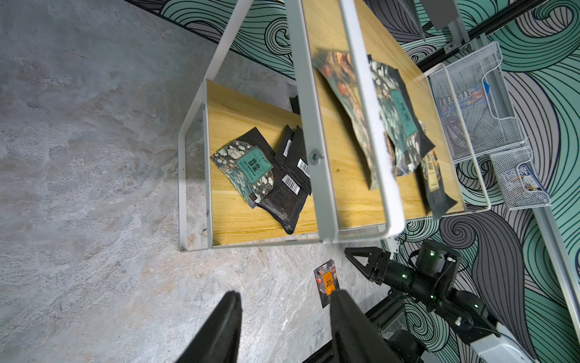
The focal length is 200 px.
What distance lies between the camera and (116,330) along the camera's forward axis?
0.274 m

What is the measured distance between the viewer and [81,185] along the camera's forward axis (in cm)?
28.5

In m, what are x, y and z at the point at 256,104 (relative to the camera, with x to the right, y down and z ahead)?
(-0.045, -0.114, 0.308)

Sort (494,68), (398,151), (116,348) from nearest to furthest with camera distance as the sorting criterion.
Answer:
1. (398,151)
2. (116,348)
3. (494,68)

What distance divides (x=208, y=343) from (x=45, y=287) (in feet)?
1.088

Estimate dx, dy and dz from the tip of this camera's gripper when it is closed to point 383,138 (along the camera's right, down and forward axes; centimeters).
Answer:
(4.0, -6.9, -1.1)

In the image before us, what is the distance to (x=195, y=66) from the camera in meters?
0.443

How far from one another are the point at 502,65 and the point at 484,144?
0.226m

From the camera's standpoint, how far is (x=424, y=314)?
2.369 ft

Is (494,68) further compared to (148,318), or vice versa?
(494,68)

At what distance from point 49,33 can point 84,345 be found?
0.414 meters

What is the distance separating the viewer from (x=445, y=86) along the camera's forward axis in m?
0.621

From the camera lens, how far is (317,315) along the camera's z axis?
1.615 feet

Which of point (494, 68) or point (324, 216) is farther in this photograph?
point (494, 68)

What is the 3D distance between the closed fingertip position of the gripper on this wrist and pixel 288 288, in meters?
0.400

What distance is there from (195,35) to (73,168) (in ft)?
1.181

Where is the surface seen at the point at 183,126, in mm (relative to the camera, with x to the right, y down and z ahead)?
(-189, -101, 374)

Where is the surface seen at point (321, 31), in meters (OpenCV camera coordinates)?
(0.022, -0.088, 0.125)

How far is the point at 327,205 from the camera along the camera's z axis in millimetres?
97

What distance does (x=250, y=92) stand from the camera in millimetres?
530

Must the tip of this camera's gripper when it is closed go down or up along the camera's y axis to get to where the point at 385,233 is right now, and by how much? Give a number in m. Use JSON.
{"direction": "up", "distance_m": 0.034}

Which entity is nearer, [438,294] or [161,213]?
[161,213]

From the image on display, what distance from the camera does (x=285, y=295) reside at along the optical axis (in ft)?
1.471

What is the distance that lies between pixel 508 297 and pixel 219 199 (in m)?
0.836

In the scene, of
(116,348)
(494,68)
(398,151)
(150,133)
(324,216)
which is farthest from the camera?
(494,68)

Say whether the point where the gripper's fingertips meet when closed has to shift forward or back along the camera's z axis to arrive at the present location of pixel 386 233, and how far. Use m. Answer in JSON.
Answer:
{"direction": "back", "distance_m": 0.020}

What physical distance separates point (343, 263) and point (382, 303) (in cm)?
23.2
